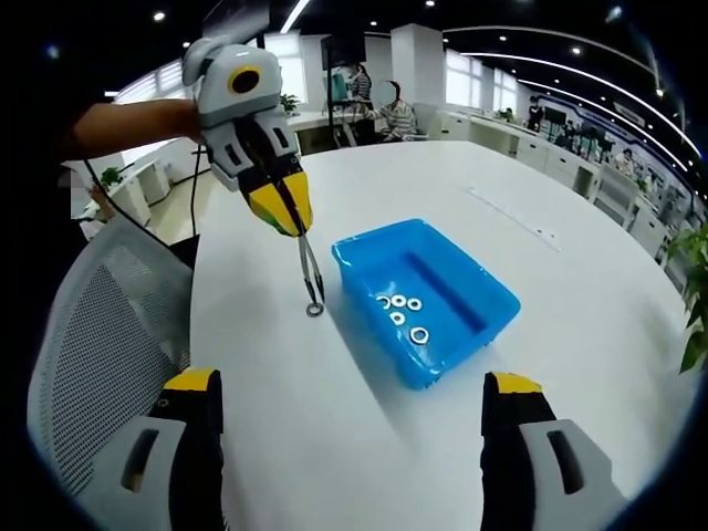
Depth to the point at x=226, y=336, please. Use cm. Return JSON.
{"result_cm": 22.2}

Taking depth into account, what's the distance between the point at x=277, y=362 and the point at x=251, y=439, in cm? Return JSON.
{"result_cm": 8.1}

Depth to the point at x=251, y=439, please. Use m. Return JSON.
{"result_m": 0.144}

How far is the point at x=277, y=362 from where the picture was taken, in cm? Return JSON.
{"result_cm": 20.3}

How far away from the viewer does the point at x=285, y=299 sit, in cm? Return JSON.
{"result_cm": 26.2}

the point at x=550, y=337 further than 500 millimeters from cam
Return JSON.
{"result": false}

